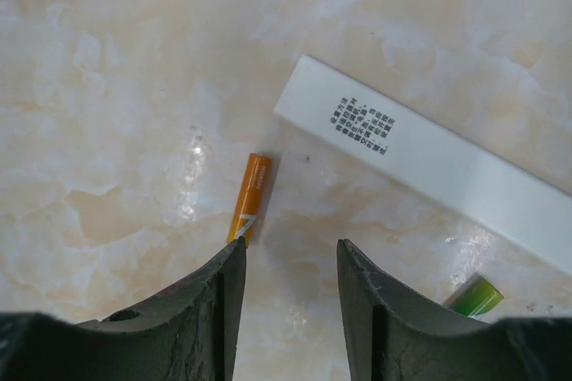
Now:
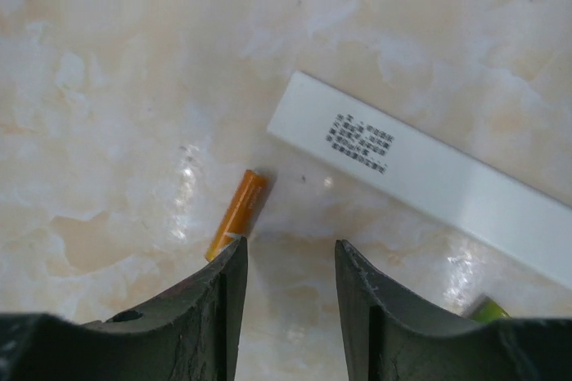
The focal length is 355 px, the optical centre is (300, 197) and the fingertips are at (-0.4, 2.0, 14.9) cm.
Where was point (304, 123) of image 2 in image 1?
[309, 106]
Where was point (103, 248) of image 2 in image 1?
[116, 222]
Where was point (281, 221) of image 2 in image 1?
[286, 199]
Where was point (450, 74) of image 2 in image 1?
[452, 61]
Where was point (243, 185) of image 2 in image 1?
[249, 167]
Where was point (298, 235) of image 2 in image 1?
[301, 214]
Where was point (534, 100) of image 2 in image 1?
[532, 86]
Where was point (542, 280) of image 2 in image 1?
[534, 261]
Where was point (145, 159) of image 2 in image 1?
[157, 137]
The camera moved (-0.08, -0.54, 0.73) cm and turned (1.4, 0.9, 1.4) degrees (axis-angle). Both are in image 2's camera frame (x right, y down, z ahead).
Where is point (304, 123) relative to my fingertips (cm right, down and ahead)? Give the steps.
Match in image 1: (309, 106)
Lens distortion: small
With the camera's turn undone = (309, 106) rotated by (-1.4, -0.9, -1.4) degrees = (301, 115)
Shift in y = 115 − 123 = -8 px, too small to triangulate
Depth ≈ 14.7 cm
Right of the camera = (x − centre x) × depth ÷ focal length = (304 − 300) × 14.7 ÷ 355 = 0.2 cm
Down from the camera = (y − centre y) × depth ÷ focal length = (123 − 197) × 14.7 ÷ 355 = -3.1 cm
From the fingertips = (right, down, depth) − fingertips = (0.2, -3.1, 14.7) − (-0.4, 2.0, 14.9) = (0.6, -5.1, -0.2) cm
Between the fingers? no
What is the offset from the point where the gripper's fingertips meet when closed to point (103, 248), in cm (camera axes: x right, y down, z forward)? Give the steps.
Match in image 1: (116, 222)
Lens distortion: small, but there's too little parallax to triangulate reliably
Depth ≈ 16.7 cm
Right of the camera = (x − centre x) × depth ÷ focal length = (103 − 300) × 16.7 ÷ 355 = -9.3 cm
Down from the camera = (y − centre y) × depth ÷ focal length = (248 − 197) × 16.7 ÷ 355 = 2.4 cm
From the fingertips = (right, down, depth) − fingertips = (-9.3, 2.4, 16.7) − (-0.4, 2.0, 14.9) = (-8.9, 0.4, 1.8) cm
Between the fingers? no
